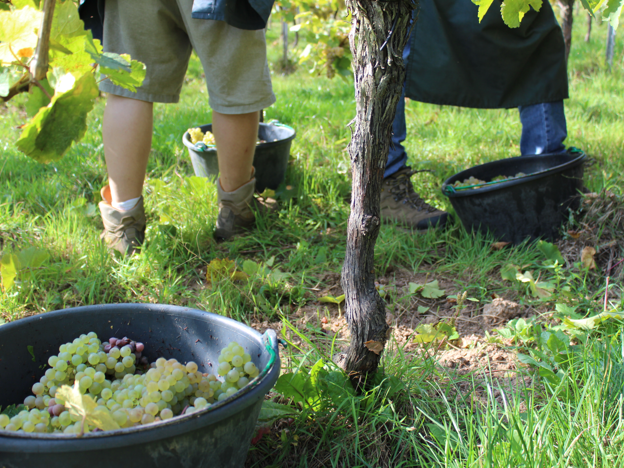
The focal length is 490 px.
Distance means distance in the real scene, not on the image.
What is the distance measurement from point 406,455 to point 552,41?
2.00 m

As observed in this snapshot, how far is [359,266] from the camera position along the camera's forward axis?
1124mm

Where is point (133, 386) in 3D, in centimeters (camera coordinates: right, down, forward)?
(-33, 29, 93)

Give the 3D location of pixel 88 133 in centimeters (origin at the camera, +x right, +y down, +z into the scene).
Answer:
(-145, -65, 324)

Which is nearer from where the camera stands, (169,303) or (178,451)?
(178,451)

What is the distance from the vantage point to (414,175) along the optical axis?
9.05ft

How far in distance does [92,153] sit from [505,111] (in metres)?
2.99

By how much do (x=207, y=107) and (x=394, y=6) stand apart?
3409 millimetres

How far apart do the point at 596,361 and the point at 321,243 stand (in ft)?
4.03

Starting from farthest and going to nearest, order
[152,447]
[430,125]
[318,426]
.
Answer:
[430,125], [318,426], [152,447]

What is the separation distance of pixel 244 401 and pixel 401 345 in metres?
0.80

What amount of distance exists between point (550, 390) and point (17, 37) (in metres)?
1.21

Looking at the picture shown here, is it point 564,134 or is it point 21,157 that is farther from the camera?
point 21,157

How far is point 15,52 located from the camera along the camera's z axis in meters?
0.70

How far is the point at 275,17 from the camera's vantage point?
415cm

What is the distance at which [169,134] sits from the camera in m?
3.26

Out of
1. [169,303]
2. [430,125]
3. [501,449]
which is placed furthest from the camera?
[430,125]

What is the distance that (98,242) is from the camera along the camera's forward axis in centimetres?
193

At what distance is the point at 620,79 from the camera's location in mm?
4742

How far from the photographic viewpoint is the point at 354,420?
3.59 ft

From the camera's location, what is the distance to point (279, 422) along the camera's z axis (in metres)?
1.16

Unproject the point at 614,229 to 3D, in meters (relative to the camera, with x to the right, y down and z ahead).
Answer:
(1.20, -0.02, 1.94)

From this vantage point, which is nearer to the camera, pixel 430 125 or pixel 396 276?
pixel 396 276
